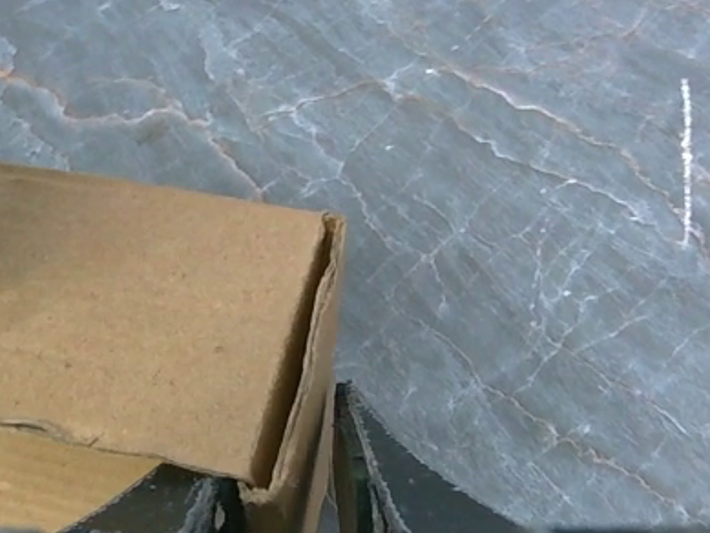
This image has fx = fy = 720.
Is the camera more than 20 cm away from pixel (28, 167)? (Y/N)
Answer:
N
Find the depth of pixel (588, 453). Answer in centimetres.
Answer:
Roughly 19.1 cm
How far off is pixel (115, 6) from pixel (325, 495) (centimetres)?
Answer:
Roughly 20.2 cm
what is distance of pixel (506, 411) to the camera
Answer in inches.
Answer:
Roughly 7.7 in
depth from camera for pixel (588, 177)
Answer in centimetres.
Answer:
Roughly 23.7 cm
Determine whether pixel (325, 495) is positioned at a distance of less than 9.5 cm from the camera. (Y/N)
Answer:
N
